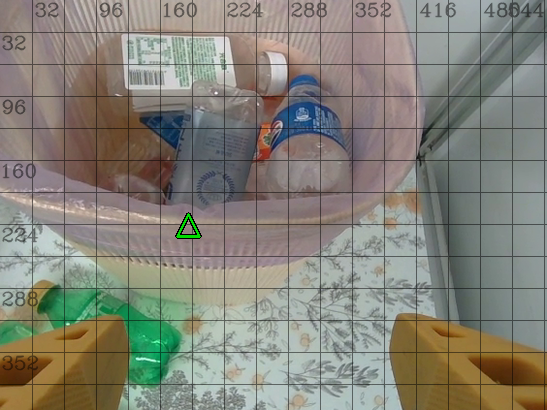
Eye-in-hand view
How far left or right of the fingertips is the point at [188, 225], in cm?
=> Left: 3 cm.
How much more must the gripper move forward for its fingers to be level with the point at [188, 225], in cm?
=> About 7 cm.
